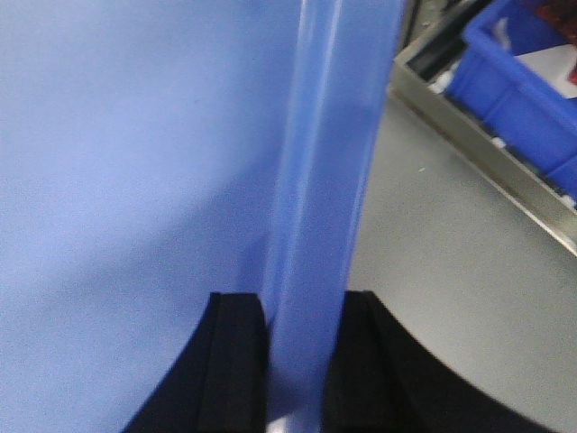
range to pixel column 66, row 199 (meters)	0.180
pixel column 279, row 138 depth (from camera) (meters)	0.163
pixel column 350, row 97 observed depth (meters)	0.096
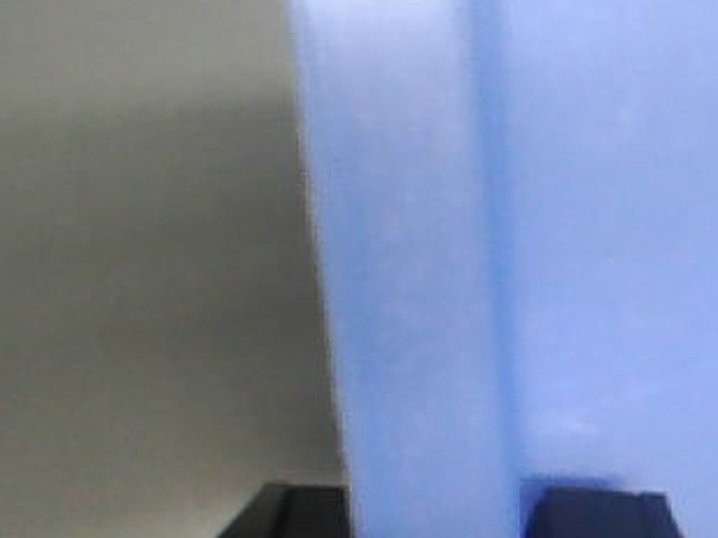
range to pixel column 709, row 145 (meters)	0.119
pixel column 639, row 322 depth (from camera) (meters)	0.123
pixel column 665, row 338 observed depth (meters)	0.124
